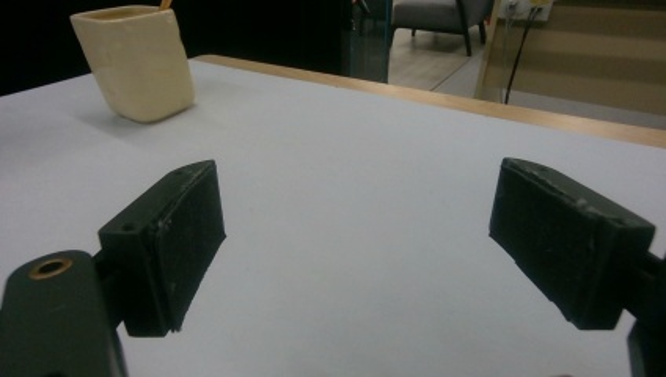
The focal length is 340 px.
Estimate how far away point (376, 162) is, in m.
0.31
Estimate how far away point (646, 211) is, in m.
0.24
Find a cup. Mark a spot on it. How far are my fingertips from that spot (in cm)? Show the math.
Where the fingertips would meet: at (359, 208), depth: about 11.2 cm
Cup: at (128, 35), depth: about 33.7 cm
Ahead = object depth - fingertip depth = 33.7 - 11.2 = 22.5 cm
Right of the fingertips: about -21.2 cm
Down from the fingertips: about -15.9 cm
Distance = sqrt(ahead^2 + right^2 + down^2) = sqrt(22.5^2 + (-21.2)^2 + (-15.9)^2) = 34.8 cm
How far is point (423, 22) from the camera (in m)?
3.17
